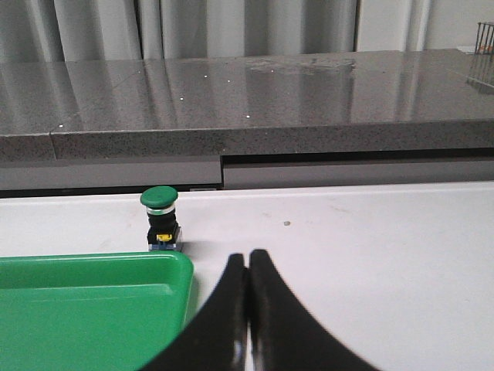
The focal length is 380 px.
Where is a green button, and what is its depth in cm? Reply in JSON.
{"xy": [158, 197], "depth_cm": 39.3}
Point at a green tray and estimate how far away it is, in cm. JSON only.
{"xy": [98, 311], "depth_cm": 35.7}
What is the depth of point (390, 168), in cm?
55.4
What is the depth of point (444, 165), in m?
0.550
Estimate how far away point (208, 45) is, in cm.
111.8
